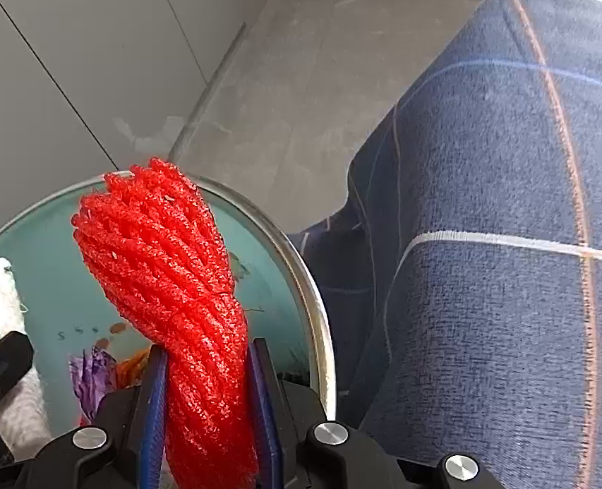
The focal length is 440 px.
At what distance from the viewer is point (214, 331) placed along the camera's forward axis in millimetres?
110

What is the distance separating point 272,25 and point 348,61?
0.352m

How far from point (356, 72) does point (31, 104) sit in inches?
33.64

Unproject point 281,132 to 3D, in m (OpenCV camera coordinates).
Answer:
(-0.041, -0.273, 1.044)

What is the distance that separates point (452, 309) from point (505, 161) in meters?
0.060

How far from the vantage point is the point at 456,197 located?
0.140 metres

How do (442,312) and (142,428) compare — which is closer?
(142,428)

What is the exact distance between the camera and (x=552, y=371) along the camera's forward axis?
4.05 inches

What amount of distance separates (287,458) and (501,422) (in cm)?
6.1

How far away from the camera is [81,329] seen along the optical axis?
26.5 cm

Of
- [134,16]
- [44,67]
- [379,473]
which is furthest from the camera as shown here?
[134,16]

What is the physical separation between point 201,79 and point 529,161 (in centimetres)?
104.6

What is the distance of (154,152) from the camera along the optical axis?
90.0 cm

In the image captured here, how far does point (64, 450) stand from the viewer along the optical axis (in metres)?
0.065

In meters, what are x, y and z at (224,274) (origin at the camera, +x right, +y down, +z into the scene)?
(-0.022, 0.009, 0.124)

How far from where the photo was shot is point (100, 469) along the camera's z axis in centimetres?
6.6

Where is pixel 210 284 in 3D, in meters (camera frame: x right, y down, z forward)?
(-0.025, 0.011, 0.118)

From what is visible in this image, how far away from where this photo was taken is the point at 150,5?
0.789 meters

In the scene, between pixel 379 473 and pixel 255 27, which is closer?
pixel 379 473

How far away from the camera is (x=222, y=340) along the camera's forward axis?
110mm

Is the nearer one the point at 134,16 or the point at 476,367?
the point at 476,367

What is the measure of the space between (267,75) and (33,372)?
115.7 cm

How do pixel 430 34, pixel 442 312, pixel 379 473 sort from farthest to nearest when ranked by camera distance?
pixel 430 34 > pixel 442 312 > pixel 379 473
